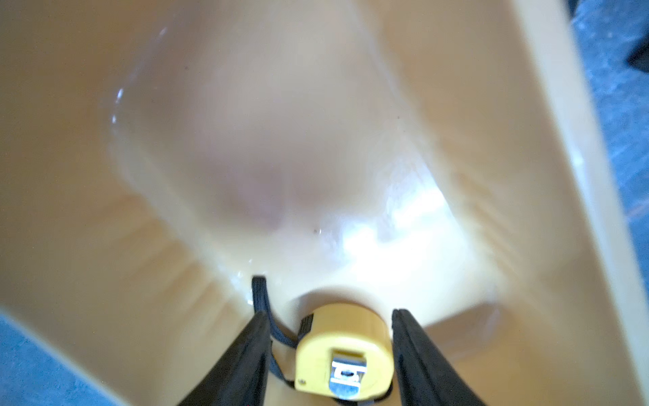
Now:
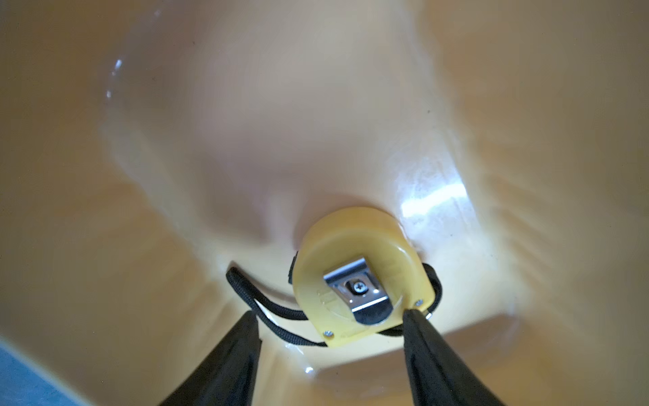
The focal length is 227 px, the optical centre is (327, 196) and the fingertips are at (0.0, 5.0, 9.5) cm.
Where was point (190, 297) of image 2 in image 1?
[192, 296]
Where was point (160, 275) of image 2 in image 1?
[165, 276]
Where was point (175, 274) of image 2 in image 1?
[179, 276]
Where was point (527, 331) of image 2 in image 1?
[507, 317]
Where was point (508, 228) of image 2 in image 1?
[480, 221]
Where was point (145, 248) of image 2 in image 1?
[150, 252]
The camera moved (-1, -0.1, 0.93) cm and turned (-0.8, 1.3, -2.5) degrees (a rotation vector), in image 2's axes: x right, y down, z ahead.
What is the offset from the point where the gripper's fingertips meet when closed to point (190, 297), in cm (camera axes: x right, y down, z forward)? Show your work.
Same point in image 1: (192, 296)
Lens distortion: small
Corrected for the turn = (192, 296) rotated by (0.8, -1.3, 2.5) degrees = (182, 287)
Parallax in y = 287 − 297 = -10 px
Pixels from centre = 287 − 196 = 91 px
Depth = (focal length × move down − pixels from centre × move ahead) / parallax = (227 × (-0.1) − 91 × 0.93) / (-10) = (-22.7 − 84.63) / (-10) = -107.33 / (-10) = 10.7 cm
Right of the camera ≈ -6.5 cm
Down from the camera ≈ 4.4 cm
From the fingertips = (right, down, depth) − fingertips = (-6.5, 4.4, 10.7) − (0.0, 5.0, 9.5) = (-6.5, -0.6, 1.2) cm
Would the fingertips close on that exact spot? no
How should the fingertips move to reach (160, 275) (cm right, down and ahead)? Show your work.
Same point in image 1: (165, 276)
Lens distortion: small
Corrected for the turn = (165, 276) rotated by (0.8, -1.3, 2.5) degrees = (155, 266)
Parallax in y = 266 − 275 = -9 px, too small to triangulate
Depth by eye ≈ 10.8 cm
Right of the camera ≈ -7.9 cm
Down from the camera ≈ 3.5 cm
From the fingertips = (right, down, depth) − fingertips = (-7.9, 3.5, 10.8) − (0.0, 5.0, 9.5) = (-7.9, -1.5, 1.3) cm
Would the fingertips close on that exact spot? no
